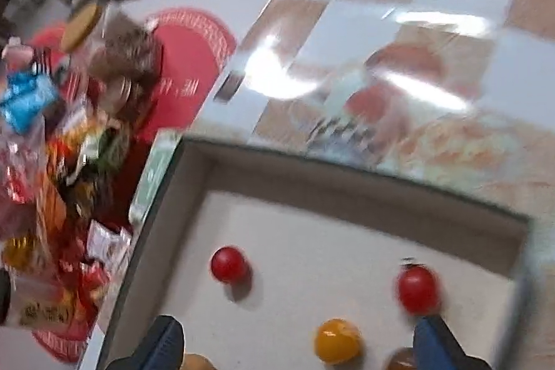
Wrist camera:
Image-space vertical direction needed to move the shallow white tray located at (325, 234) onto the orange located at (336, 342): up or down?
down

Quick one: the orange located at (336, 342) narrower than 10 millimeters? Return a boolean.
false

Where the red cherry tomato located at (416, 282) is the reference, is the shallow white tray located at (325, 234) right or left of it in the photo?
left

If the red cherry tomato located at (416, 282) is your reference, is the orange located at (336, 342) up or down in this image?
down

